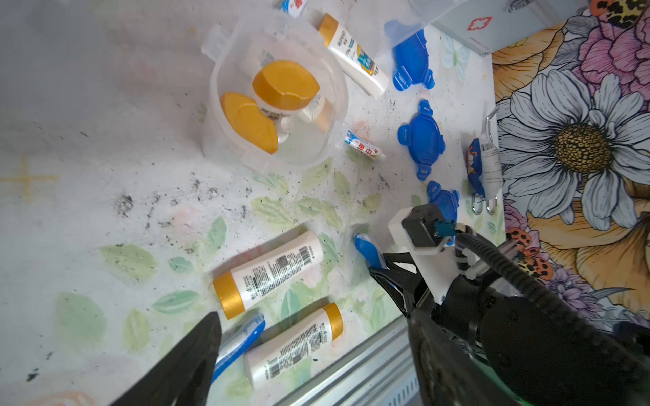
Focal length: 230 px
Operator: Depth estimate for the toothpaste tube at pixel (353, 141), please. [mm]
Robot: 299 mm
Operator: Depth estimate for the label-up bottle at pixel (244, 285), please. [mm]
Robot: 221 mm
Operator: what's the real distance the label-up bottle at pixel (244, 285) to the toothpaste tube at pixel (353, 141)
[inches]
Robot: 8 in
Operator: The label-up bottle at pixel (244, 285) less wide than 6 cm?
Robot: yes
